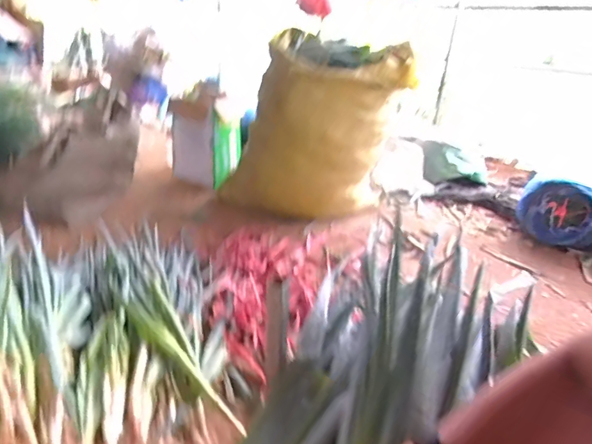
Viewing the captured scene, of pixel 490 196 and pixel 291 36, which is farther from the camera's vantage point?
pixel 490 196

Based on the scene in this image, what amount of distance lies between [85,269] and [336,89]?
3.401 feet

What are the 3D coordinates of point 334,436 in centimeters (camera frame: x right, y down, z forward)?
(5.0, 28.2, 57.3)

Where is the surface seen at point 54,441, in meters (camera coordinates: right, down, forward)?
(-0.391, 0.354, 0.675)

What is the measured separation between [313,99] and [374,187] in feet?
2.100

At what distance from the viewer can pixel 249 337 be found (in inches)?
46.95

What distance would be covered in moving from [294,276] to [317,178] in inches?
19.38

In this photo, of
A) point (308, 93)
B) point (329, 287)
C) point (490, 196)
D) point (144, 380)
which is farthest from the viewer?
point (490, 196)

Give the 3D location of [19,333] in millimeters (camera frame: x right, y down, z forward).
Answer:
(-531, 213, 798)

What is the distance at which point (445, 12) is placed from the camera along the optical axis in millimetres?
2447

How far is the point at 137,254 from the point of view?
125.1 centimetres

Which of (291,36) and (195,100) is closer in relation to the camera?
(291,36)

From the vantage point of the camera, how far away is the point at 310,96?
1.526 m

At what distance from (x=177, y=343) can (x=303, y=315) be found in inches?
16.81

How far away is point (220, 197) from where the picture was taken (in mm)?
2092

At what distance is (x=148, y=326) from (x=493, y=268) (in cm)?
114.1

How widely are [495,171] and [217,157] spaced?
1378 millimetres

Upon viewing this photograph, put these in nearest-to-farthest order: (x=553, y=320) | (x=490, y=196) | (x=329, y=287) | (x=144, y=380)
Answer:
(x=329, y=287) → (x=144, y=380) → (x=553, y=320) → (x=490, y=196)

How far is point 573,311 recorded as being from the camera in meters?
1.290

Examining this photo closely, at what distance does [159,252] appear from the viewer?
4.312 feet

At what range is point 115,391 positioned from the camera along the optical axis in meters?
0.838

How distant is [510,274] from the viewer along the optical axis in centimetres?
148.1

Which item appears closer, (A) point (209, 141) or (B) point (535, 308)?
(B) point (535, 308)
